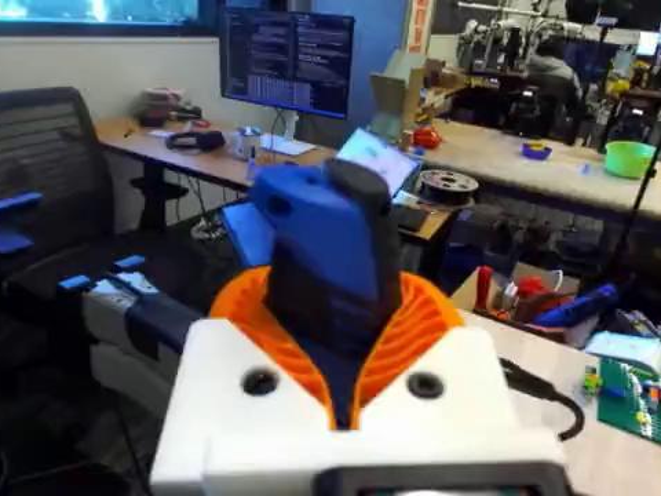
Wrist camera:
what depth is the spot at pixel (108,218) at
Answer in feet.
Answer: Close to 6.6 ft.
Am I right that the spot at pixel (448,203) is closer to the camera than the spot at pixel (467,79), or not?
Answer: yes
quick q: the spot at pixel (508,150) under 10 ft from the cam?
Answer: yes
Work out how far the spot at pixel (150,416) is from the camera's viewpoint. Answer in feet.
Answer: I'd say 5.9 ft.
what depth is the spot at pixel (289,132) at
Answer in feet.
Answer: Looks like 7.4 ft.
From the camera, how far is the spot at pixel (120,174), in feet?
Answer: The camera is 8.3 ft from the spot at pixel (120,174).
How far from the spot at pixel (120,174) is the spot at pixel (150,416), in feet?
Answer: roughly 4.2 ft
